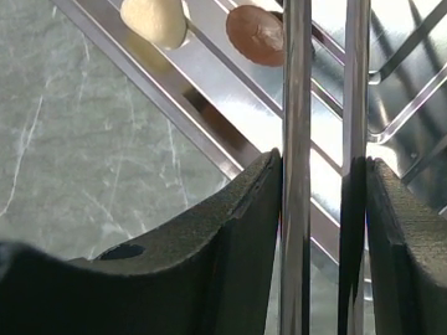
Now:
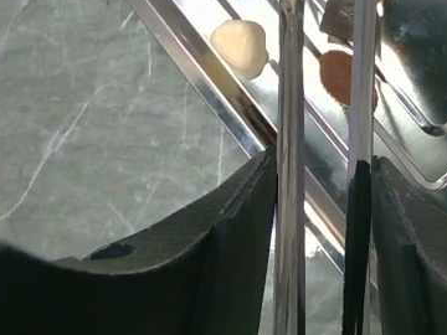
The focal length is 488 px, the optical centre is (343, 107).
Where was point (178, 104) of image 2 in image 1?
[120, 85]
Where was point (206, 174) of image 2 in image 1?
[161, 151]
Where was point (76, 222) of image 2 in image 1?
[60, 210]
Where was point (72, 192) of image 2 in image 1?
[50, 183]
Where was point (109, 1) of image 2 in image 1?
out of view
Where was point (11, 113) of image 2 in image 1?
out of view
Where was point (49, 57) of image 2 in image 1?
out of view
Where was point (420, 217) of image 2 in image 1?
on the gripper
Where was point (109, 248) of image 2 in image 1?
on the gripper
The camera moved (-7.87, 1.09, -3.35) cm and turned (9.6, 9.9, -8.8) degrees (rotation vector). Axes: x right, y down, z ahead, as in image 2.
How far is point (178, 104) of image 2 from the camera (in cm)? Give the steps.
Same point in image 1: (120, 85)
Lens distortion: small
Corrected for the turn = (120, 85) rotated by (-9.6, -9.9, 8.8) degrees = (8, 124)
Disparity in x = 8 - 178 = -170 px
Pixels from centre = 8 - 343 = -335 px
Depth = (focal length * move right - pixels from centre * move ahead) / disparity = (488 * (-7.87) - (-335) * (-3.35)) / (-170) = (-3840.56 - 1122.25) / (-170) = -4962.81 / (-170) = 29.2 cm
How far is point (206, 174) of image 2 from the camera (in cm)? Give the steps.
Same point in image 1: (161, 151)
Lens distortion: small
Corrected for the turn = (161, 151) rotated by (-9.6, -9.9, 8.8) degrees = (39, 204)
Disparity in x = 39 - 206 = -167 px
Pixels from centre = 39 - 343 = -304 px
Depth = (focal length * move right - pixels from centre * move ahead) / disparity = (488 * (-7.87) - (-304) * (-3.35)) / (-167) = (-3840.56 - 1018.4) / (-167) = -4858.96 / (-167) = 29.1 cm
